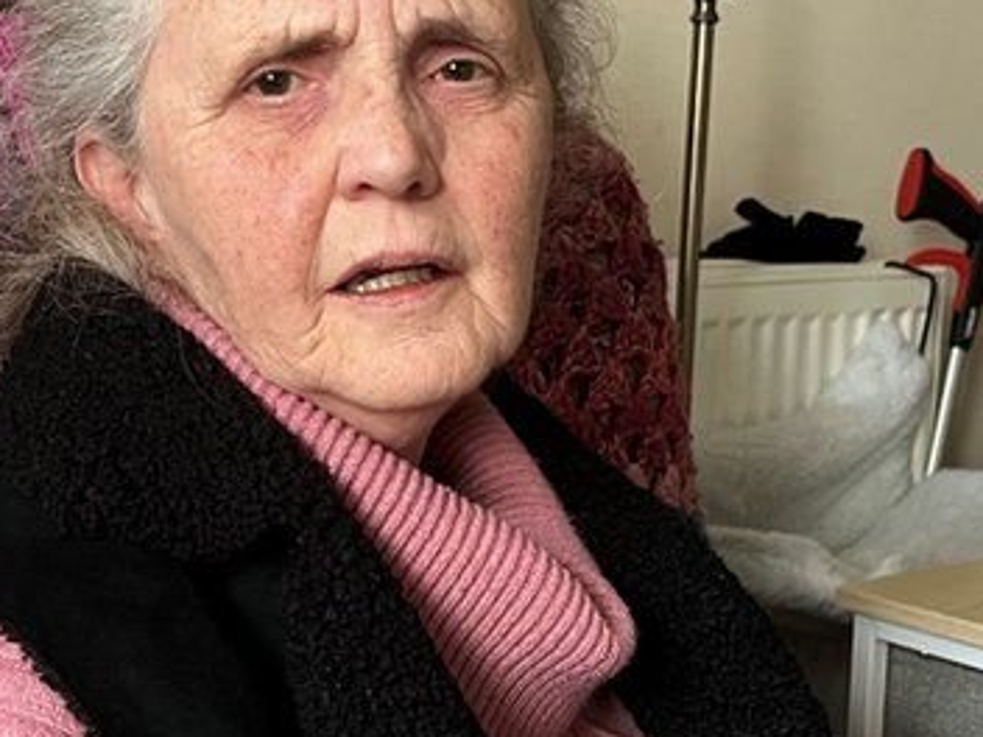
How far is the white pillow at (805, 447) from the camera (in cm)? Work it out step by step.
Edge pixels: (708, 522), (932, 379)
Actual size ~ 25.5 cm
Apparent size = sqrt((932 - 708)**2 + (522 - 379)**2) = 266 px
Focal length ~ 1930 px
Distance from the camera = focal length * actual size / apparent size = 1930 * 25.5 / 266 = 185.0 cm
